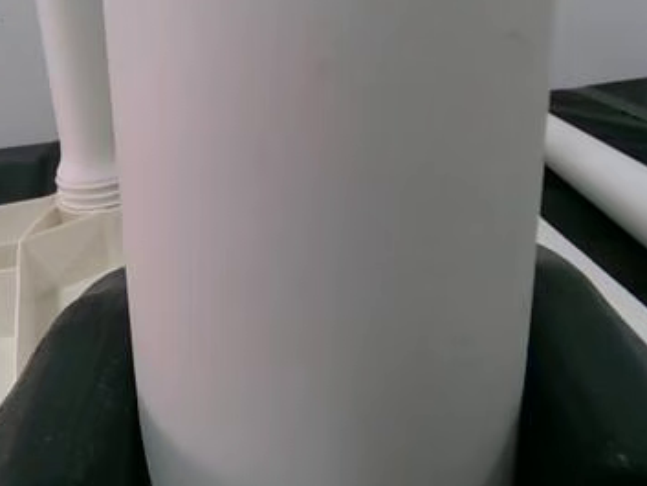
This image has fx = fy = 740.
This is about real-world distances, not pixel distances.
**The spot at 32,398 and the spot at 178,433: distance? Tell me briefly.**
1.3 cm or so.

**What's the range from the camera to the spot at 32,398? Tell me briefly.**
It's about 6.1 cm away.

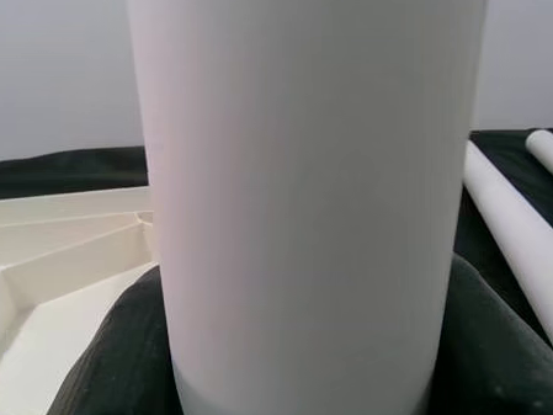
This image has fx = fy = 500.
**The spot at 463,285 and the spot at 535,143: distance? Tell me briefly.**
56.5 cm or so.

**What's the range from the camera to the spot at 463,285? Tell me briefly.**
It's about 6.9 cm away.

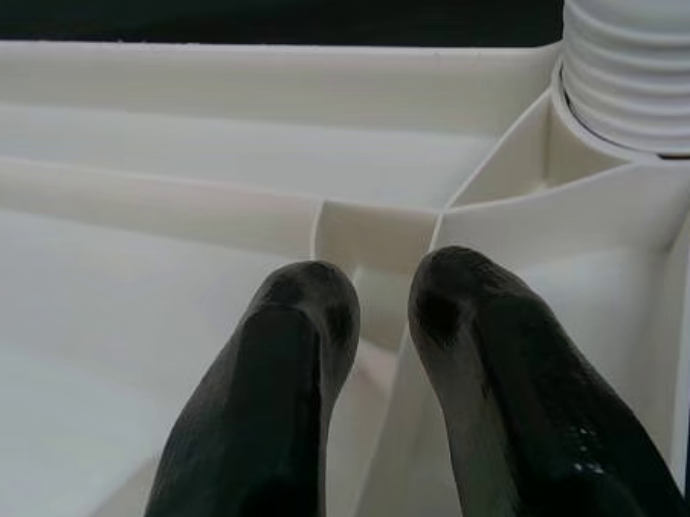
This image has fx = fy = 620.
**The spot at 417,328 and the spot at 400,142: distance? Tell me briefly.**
10.3 cm or so.

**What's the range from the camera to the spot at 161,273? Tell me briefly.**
It's about 18.6 cm away.

